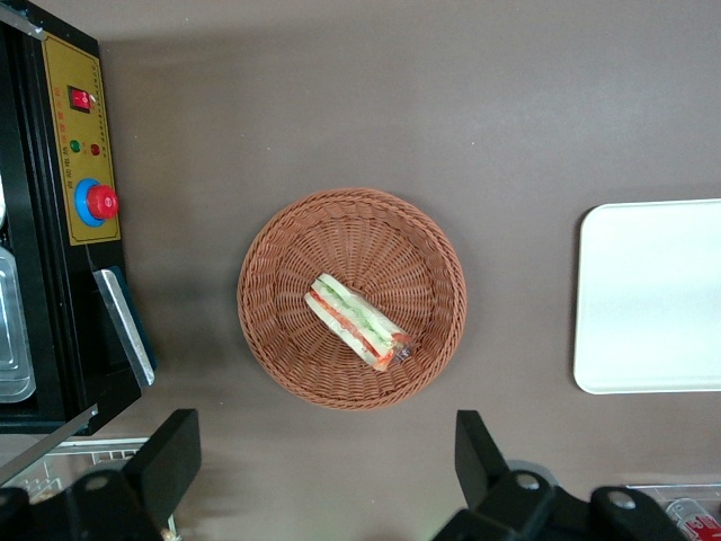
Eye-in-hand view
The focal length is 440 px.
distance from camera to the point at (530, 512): 94 millimetres.
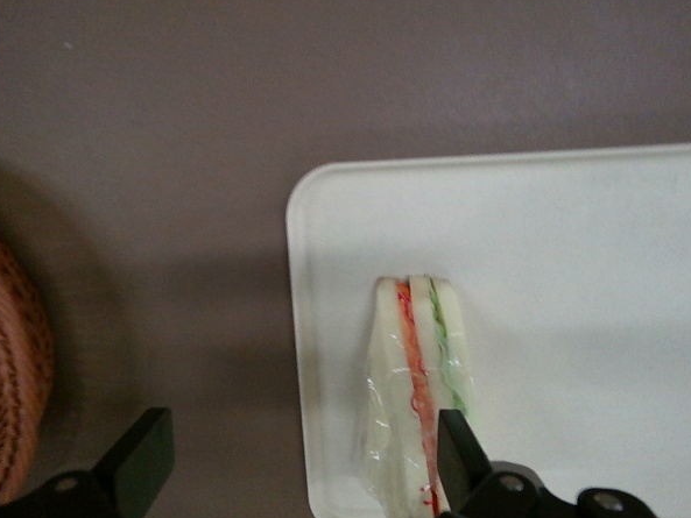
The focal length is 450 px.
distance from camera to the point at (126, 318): 313 millimetres.
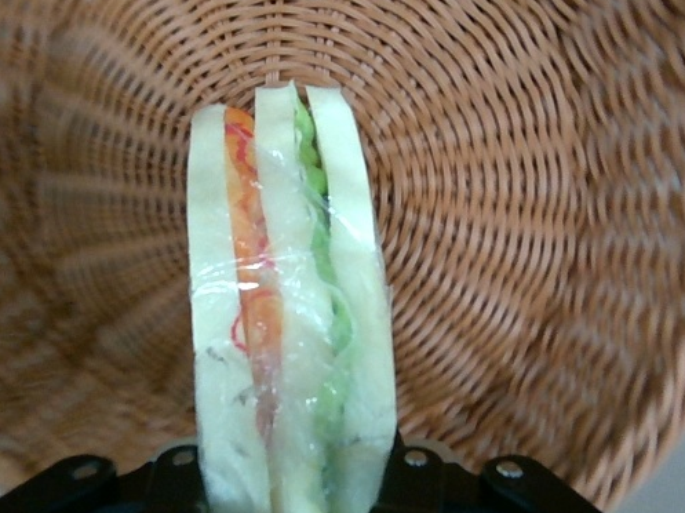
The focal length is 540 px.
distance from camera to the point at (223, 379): 118 millimetres.
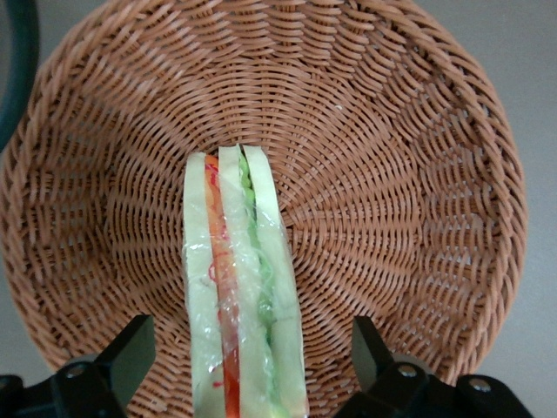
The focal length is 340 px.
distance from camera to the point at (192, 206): 169 millimetres.
